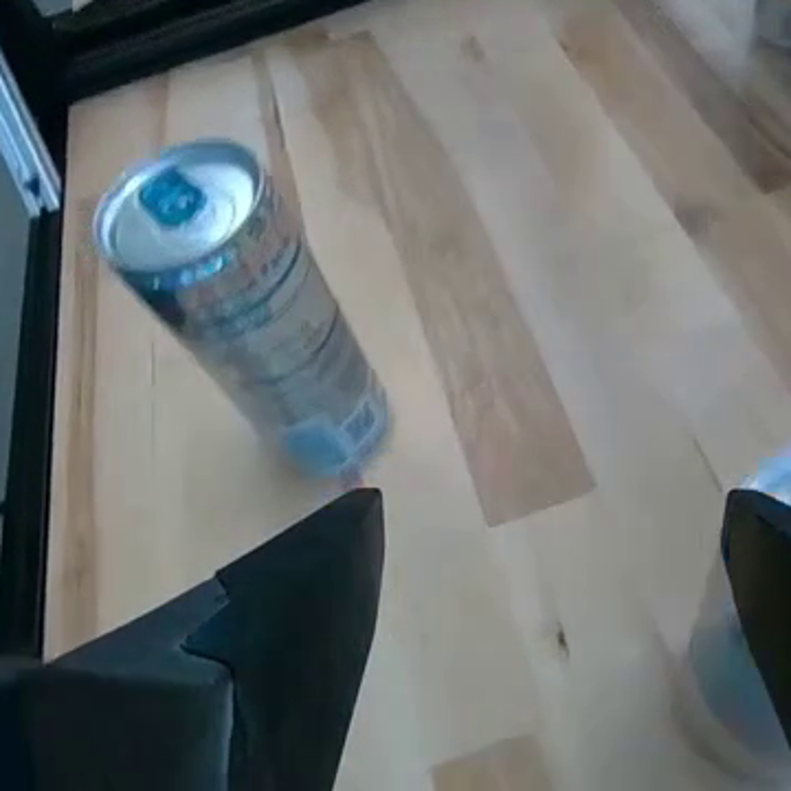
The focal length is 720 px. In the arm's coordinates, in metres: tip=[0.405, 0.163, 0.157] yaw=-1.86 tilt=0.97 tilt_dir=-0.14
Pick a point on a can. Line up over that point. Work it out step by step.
Can: at (201, 240)
Spot straight below the gripper: (619, 716)
Offset right in the image: about -0.095 m
Offset up in the image: about 0.100 m
Image right, in the arm's axes = (cos(yaw), sin(yaw)) = (cos(-1.86), sin(-1.86)) = (-0.285, -0.958)
Image up, in the arm's axes = (-sin(yaw), cos(yaw)) = (0.958, -0.285)
Move = offset right * image right + offset up * image up = -0.095 * (-0.285, -0.958) + 0.100 * (0.958, -0.285) = (0.123, 0.063) m
Goal = tip + move = (0.405, 0.163) + (0.123, 0.063) = (0.528, 0.226) m
Length of the move = sqrt(0.123^2 + 0.063^2) = 0.138 m
Already lined up (within 0.02 m)? 0.138 >= 0.02, so no
